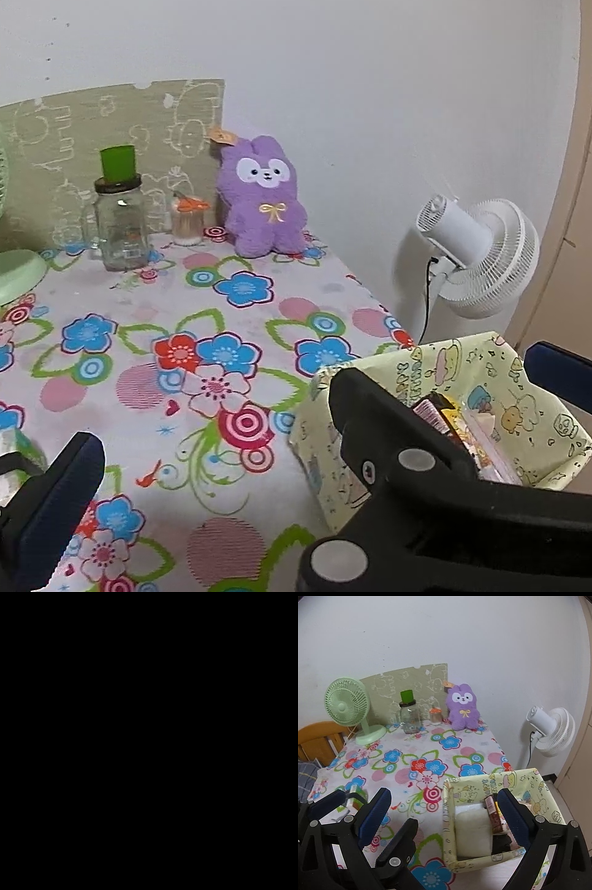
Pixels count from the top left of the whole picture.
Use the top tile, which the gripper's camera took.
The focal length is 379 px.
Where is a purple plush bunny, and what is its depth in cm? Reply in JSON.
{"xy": [262, 204], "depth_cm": 57.1}
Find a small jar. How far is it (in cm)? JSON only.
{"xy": [187, 221], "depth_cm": 60.4}
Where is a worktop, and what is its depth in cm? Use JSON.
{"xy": [148, 455], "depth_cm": 30.6}
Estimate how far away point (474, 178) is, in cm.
79.3
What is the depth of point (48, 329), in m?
0.44
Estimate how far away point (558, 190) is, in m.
0.84
